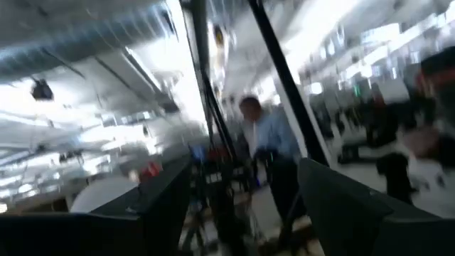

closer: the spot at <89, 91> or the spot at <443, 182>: spot at <443, 182>
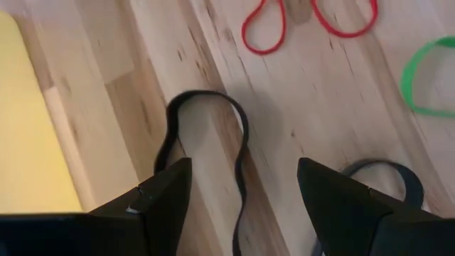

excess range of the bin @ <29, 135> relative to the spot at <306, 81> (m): 0.05
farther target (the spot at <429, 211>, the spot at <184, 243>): spot at <184, 243>
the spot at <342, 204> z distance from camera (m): 0.07
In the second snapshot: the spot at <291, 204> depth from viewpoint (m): 0.14
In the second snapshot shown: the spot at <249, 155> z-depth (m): 0.15
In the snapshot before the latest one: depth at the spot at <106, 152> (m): 4.17
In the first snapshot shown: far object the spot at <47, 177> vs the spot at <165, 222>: spot at <47, 177>
